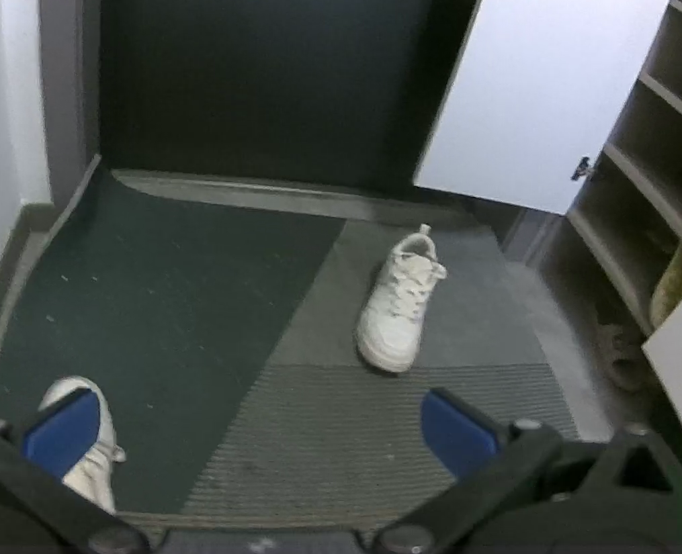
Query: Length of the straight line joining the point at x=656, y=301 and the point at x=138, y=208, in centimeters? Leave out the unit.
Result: 100.1
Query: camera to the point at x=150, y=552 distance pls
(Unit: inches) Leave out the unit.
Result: 2.3
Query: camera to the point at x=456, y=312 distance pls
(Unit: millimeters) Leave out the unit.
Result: 965
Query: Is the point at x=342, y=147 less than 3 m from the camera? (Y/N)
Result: Y.
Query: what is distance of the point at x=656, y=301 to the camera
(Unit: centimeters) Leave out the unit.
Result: 78.8
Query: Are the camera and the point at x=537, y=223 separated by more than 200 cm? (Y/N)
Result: N.
